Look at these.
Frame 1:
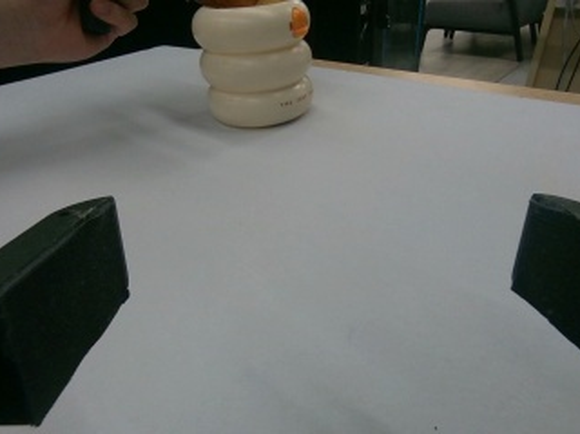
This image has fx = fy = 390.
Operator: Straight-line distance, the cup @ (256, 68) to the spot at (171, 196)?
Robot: 135 millimeters
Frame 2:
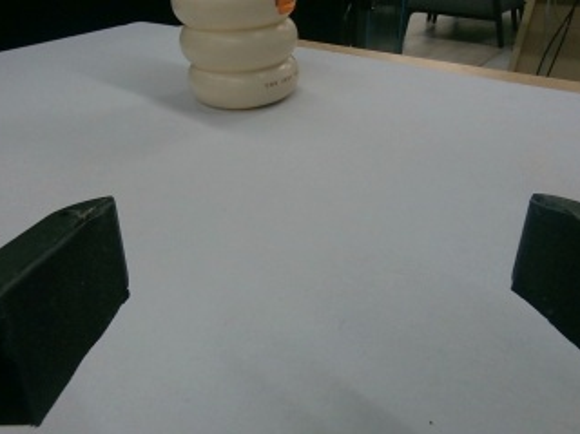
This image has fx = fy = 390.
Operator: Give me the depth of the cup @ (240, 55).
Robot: 317 millimeters
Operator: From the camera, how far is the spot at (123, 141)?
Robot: 310 millimeters
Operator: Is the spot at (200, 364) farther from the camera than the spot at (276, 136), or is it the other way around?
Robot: the spot at (276, 136)
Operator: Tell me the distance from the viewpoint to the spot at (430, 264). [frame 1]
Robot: 197 millimeters
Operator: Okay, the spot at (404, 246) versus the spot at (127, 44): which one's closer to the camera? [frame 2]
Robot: the spot at (404, 246)
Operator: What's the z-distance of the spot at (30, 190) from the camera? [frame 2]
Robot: 257 millimeters
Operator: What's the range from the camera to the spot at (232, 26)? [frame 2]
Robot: 304 millimeters
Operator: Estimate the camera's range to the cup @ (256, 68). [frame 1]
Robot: 328 millimeters
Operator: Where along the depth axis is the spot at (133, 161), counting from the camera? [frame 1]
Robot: 325 millimeters
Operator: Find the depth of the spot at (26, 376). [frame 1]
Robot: 60 millimeters
